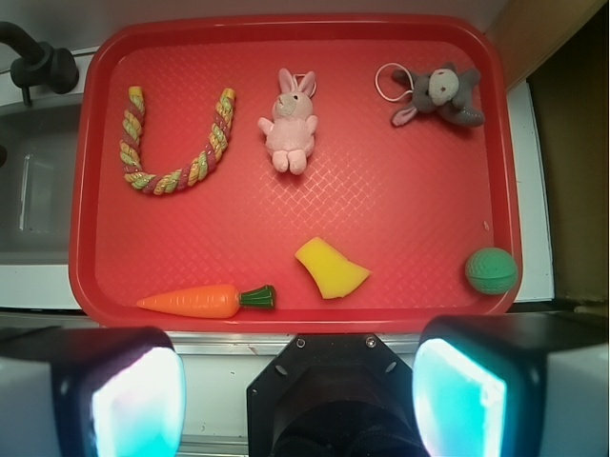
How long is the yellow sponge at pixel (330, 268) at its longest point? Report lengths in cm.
I'd put the yellow sponge at pixel (330, 268) at 5.7 cm.
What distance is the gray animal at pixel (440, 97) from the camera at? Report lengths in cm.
It's roughly 26.1 cm from the lens.
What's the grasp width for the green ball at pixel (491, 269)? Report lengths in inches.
Best guess: 1.6 in.
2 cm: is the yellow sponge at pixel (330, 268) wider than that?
yes
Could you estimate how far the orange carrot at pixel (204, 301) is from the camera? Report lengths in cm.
Close to 25.9 cm.
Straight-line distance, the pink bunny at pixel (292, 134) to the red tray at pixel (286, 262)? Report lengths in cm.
Close to 10.9 cm.
